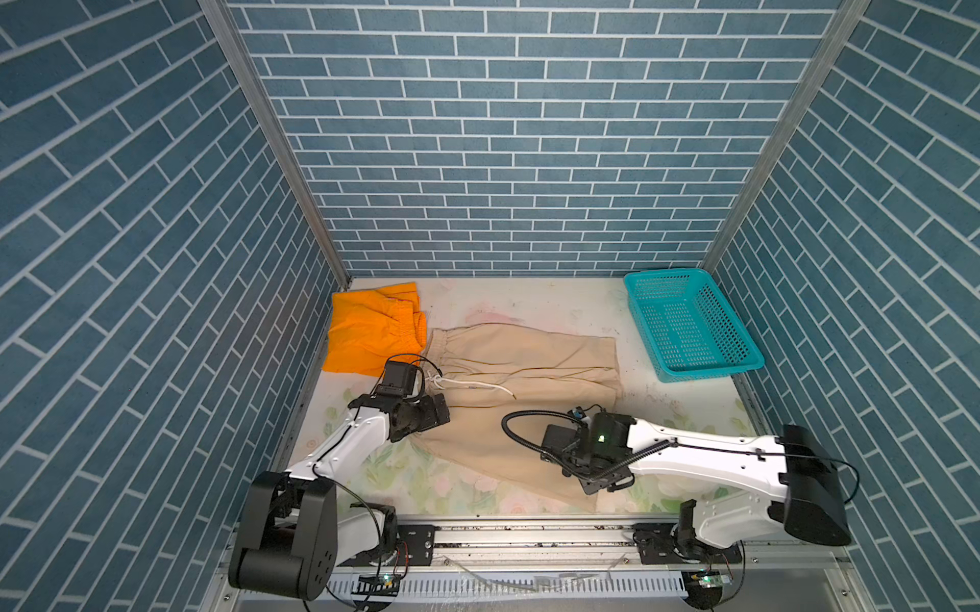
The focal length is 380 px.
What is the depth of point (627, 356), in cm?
106.1
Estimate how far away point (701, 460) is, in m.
0.471
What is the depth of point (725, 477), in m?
0.465
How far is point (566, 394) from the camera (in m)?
0.948
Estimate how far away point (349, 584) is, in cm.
71.6
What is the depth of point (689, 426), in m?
0.921
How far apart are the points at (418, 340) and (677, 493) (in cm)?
73.2
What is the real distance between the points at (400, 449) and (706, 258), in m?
1.079
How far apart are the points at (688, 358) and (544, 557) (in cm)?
63.8
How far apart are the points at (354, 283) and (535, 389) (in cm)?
72.4
